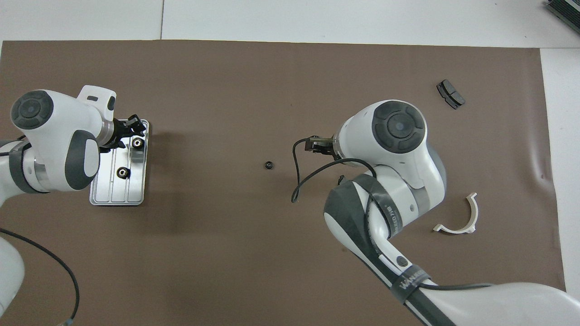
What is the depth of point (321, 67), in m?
0.924
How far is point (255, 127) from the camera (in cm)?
89.3
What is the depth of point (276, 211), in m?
0.859
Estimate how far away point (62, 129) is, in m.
0.537
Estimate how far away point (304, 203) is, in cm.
86.4
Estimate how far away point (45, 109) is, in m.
0.513
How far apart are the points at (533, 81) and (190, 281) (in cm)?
114.3
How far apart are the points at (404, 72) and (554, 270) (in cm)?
68.6
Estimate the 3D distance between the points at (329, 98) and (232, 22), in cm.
37.4
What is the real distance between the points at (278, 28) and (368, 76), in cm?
30.5
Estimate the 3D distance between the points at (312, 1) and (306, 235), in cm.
71.0
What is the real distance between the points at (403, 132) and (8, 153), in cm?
64.3
